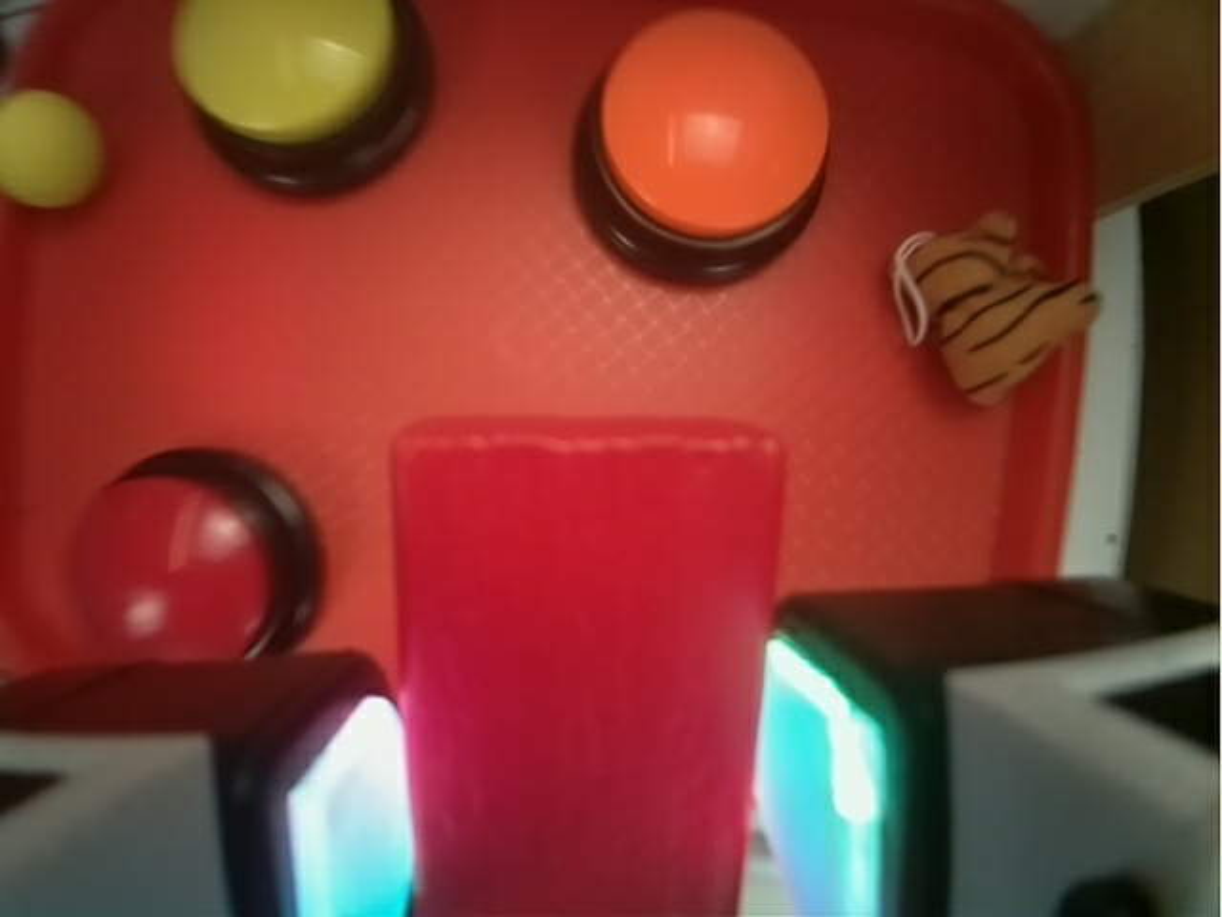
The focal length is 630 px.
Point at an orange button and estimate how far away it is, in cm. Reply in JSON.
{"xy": [715, 104], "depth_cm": 18.0}
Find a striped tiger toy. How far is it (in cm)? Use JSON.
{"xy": [965, 287], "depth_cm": 19.6}
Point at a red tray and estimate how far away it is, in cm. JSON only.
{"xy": [188, 310], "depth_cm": 22.0}
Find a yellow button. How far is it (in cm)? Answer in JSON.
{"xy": [287, 71], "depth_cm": 18.2}
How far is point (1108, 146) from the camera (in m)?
0.204
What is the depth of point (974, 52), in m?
0.216
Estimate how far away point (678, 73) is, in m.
0.180
